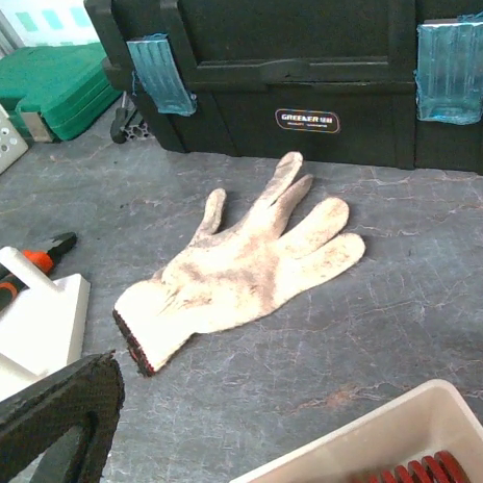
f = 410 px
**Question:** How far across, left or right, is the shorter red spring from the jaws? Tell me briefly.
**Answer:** 6.9 centimeters right, approximately.

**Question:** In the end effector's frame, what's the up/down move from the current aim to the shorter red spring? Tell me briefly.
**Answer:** Just 11.8 centimeters down.

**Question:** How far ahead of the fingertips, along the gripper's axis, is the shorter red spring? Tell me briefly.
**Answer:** 5.3 centimeters or so.

